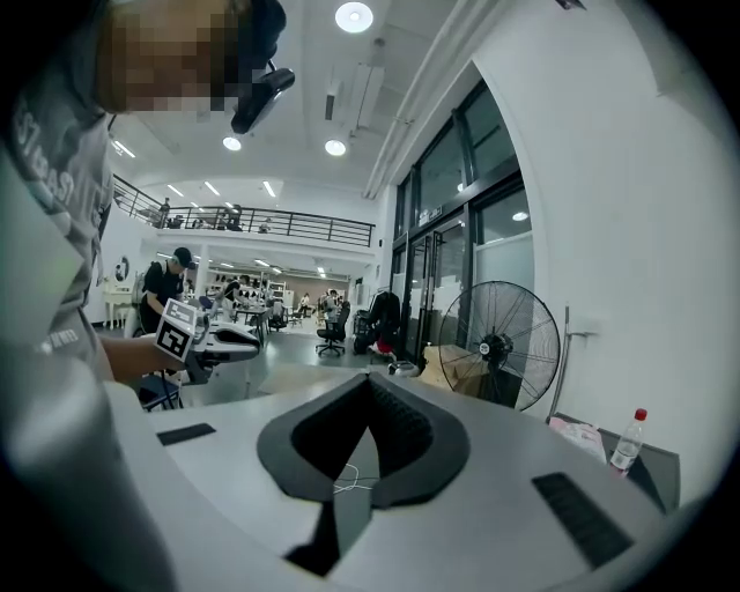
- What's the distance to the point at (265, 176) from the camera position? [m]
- Somewhere near 4.57 metres.
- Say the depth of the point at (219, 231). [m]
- I'd estimate 3.95 metres.
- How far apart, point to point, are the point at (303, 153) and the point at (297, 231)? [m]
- I'd say 2.27 metres.
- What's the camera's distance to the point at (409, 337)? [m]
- Maybe 3.15 metres.
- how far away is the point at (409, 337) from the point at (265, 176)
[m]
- Around 6.35 metres.
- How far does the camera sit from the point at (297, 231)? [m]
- Approximately 4.92 metres.
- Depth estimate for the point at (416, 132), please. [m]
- About 2.72 metres.
